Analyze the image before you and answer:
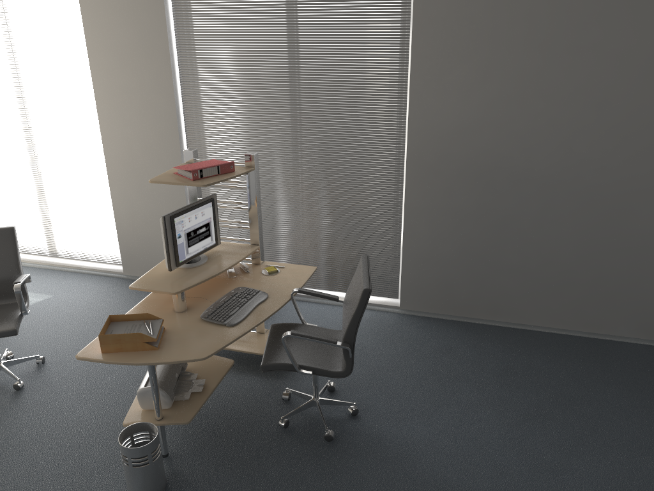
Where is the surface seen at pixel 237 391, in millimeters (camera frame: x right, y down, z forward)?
(-628, 1029, 3994)

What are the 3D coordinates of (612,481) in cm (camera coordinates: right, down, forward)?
(162, 133, 321)

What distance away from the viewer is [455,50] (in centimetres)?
410

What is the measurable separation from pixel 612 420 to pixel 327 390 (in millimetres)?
1874

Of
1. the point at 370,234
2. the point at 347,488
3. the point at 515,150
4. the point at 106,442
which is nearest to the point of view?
the point at 347,488

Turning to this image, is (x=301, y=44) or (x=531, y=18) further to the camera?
(x=301, y=44)

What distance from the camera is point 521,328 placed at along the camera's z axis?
473cm

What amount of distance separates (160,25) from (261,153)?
1305mm

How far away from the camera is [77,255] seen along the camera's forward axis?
5.88 metres

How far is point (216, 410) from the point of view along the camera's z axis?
3809 mm

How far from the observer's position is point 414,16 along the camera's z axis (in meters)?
4.08

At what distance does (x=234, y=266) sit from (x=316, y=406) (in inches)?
46.7

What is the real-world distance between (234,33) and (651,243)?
361 cm

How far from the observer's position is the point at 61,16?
491 centimetres

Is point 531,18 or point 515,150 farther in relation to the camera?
point 515,150

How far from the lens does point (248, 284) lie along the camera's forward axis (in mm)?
3915

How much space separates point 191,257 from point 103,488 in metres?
1.46

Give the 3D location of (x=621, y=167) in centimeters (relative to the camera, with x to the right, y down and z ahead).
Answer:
(212, -56, 409)

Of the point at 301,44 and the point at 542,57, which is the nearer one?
the point at 542,57

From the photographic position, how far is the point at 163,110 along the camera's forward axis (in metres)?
4.91

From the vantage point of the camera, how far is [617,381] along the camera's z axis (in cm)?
406

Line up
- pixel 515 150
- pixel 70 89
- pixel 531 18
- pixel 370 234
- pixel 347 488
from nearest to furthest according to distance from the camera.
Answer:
pixel 347 488, pixel 531 18, pixel 515 150, pixel 370 234, pixel 70 89

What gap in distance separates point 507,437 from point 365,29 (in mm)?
3038
